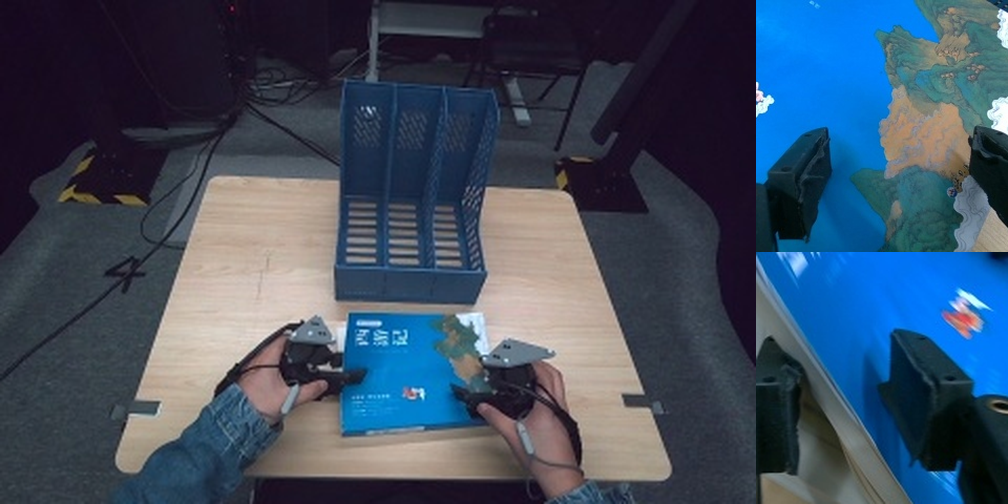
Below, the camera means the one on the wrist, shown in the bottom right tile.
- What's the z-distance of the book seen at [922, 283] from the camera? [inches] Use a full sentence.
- In this image, the depth of the book seen at [922, 283] is roughly 6.6 in.
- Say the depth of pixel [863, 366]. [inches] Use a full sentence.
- Along the camera's viewing axis, pixel [863, 366] is 4.9 in out.
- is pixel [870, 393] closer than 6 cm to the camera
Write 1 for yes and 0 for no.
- 0
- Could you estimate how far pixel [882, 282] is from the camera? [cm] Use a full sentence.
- The distance from the camera to pixel [882, 282] is 15.7 cm.
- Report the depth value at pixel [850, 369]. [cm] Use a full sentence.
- The z-distance from the camera to pixel [850, 369] is 12.1 cm.
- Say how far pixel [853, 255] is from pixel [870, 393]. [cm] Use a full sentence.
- The Euclidean distance from pixel [853, 255] to pixel [870, 393] measures 7.3 cm.
